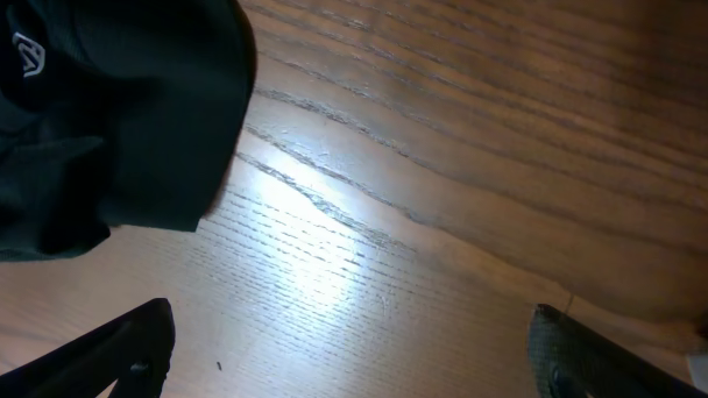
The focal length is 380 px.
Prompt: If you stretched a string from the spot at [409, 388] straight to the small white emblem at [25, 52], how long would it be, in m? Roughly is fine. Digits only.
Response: 0.25

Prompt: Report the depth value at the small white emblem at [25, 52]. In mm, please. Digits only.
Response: 141

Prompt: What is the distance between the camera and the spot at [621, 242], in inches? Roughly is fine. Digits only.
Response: 6

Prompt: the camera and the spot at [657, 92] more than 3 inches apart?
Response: yes

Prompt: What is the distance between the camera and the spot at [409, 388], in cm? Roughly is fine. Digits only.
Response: 22

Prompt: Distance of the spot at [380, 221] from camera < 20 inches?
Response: yes

